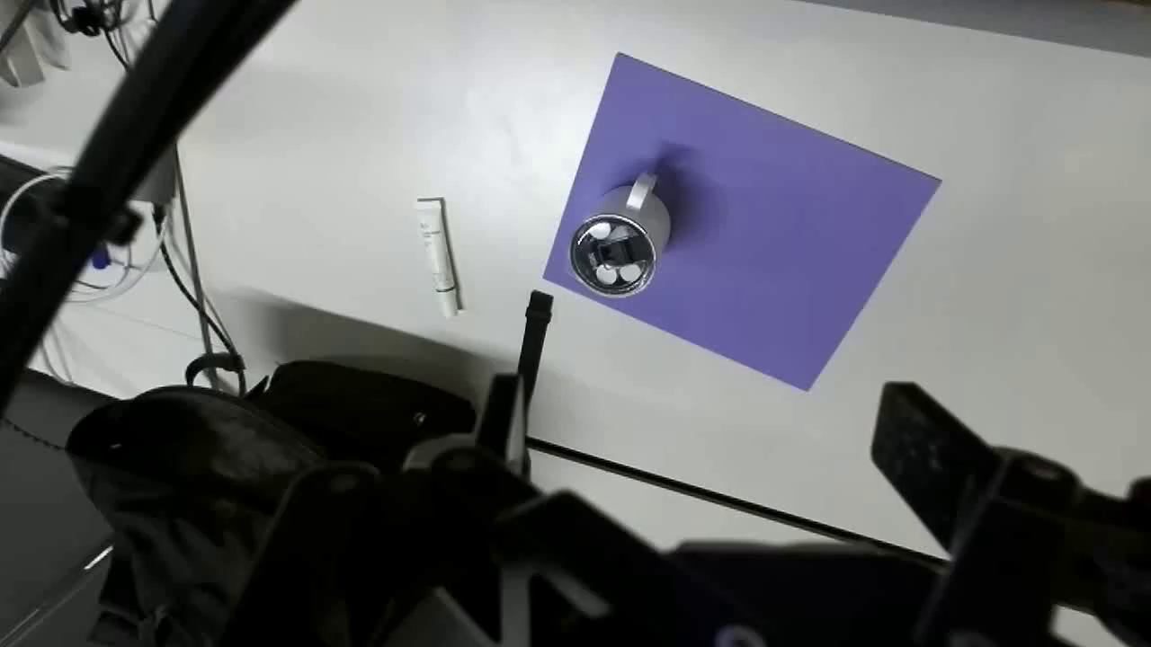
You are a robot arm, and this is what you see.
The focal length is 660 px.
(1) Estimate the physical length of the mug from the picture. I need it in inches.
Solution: about 4.5 in
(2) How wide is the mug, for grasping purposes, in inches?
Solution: about 3.0 in
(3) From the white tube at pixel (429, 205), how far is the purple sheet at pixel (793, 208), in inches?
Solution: about 15.7 in
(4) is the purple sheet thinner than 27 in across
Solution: yes
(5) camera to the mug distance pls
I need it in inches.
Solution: about 24.5 in
